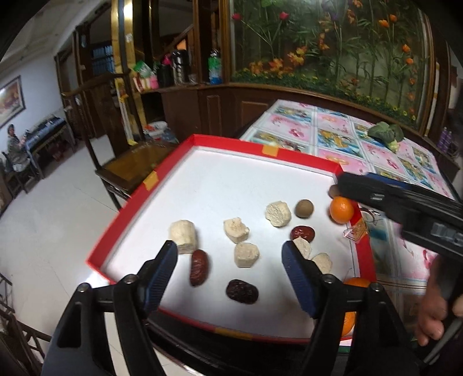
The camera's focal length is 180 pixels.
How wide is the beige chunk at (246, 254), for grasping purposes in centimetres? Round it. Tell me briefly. Best guess: 2 centimetres.
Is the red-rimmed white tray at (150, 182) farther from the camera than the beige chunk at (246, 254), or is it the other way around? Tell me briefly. The red-rimmed white tray, I'd say.
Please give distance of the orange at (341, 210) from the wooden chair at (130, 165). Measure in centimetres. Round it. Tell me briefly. My estimate is 92 centimetres.
